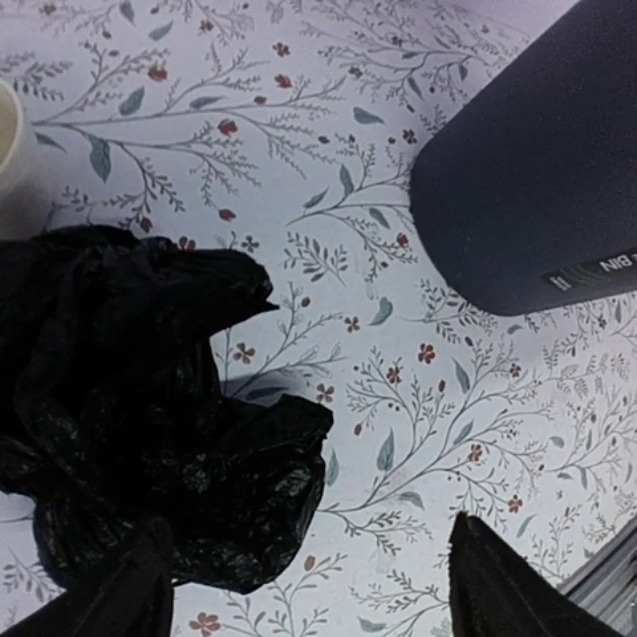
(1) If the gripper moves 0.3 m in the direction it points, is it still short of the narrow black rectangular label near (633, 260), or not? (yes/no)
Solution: no
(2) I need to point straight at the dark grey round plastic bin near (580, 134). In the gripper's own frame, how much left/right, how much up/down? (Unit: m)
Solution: right 0.150 m, up 0.087 m
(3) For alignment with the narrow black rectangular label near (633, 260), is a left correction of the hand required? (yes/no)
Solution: no
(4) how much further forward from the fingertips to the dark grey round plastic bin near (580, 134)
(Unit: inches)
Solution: 6.7 in
